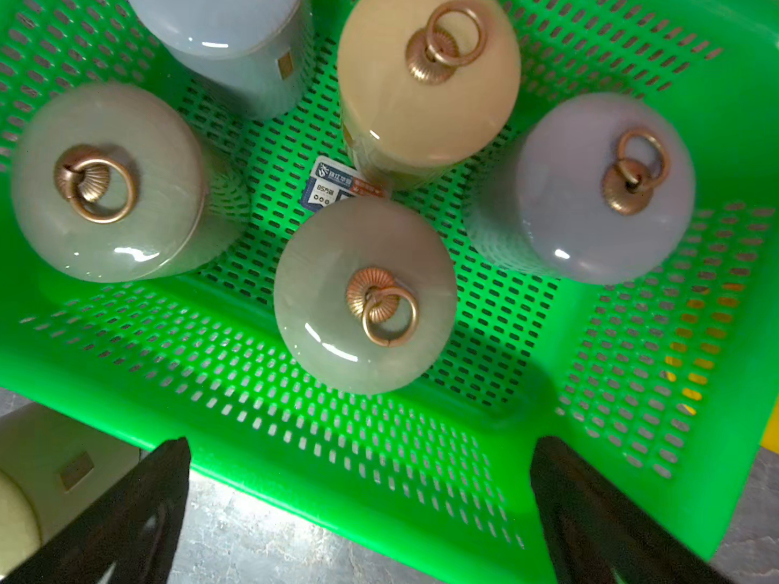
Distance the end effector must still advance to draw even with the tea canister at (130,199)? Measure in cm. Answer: About 7.3 centimeters.
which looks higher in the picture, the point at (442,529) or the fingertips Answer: The fingertips.
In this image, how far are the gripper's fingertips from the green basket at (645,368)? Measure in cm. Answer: About 18.1 centimeters.
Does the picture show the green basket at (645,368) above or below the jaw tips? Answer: Above.
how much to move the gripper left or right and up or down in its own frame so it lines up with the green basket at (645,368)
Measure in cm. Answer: Right: 15.3 centimeters, then down: 4.7 centimeters.
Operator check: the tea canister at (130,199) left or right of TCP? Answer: Left.
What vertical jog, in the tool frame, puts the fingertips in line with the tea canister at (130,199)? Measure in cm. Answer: Up: 4.3 centimeters.
